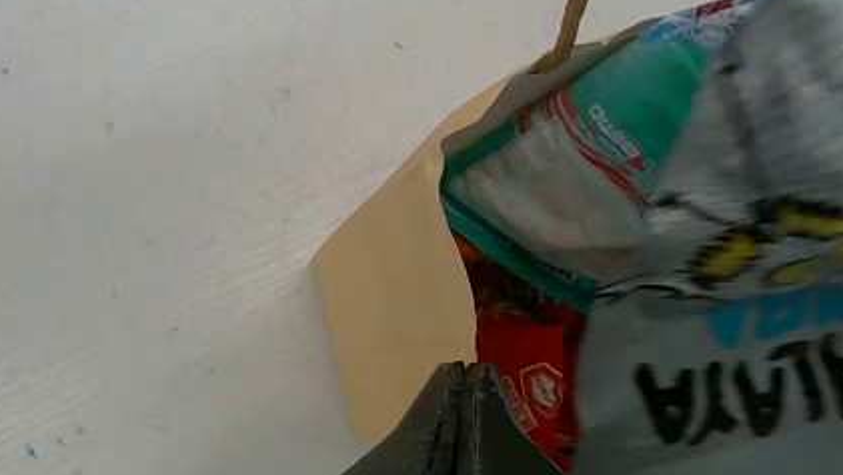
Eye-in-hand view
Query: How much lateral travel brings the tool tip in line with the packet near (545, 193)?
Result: right by 1.7 cm
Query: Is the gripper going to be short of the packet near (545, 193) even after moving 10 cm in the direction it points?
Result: no
